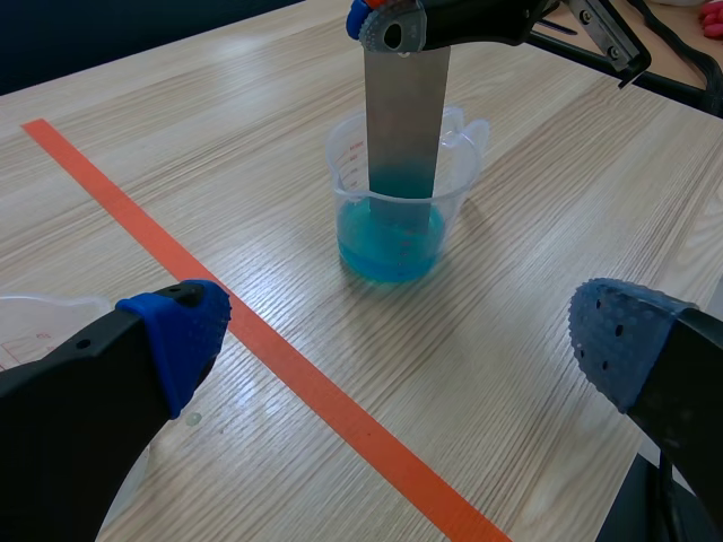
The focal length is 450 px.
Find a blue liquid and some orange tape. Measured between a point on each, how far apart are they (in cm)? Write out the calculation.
Blue liquid: pixel (388, 251), depth ≈ 28.4 cm
Orange tape: pixel (415, 480), depth ≈ 22.8 cm
Gap in the image plane ≈ 12.3 cm
Depth gap = 28.4 - 22.8 = 5.6 cm
Straight-line distance = √(gap in the image plane² + depth gap²) = √(12.3² + 5.6²) = 13.5 cm
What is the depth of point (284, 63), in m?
0.51
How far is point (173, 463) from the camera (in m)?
0.23
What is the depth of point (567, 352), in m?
0.28
